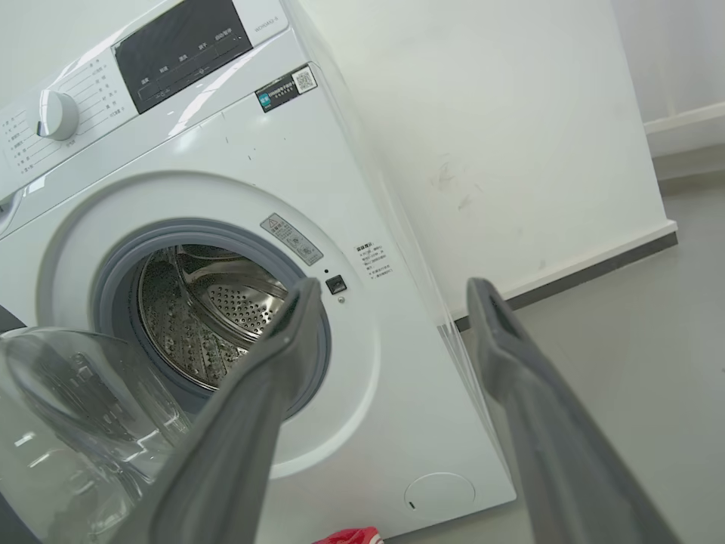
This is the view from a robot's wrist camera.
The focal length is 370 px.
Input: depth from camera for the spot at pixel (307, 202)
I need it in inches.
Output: 17.4 inches.
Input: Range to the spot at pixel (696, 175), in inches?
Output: 45.4 inches.
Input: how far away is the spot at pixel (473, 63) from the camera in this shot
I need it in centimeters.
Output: 86.8 centimeters.
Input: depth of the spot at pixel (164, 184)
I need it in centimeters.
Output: 46.4 centimeters.
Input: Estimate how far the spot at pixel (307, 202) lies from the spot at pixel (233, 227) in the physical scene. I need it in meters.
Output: 0.108 meters.
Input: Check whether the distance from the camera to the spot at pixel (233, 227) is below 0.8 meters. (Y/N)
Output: Y.
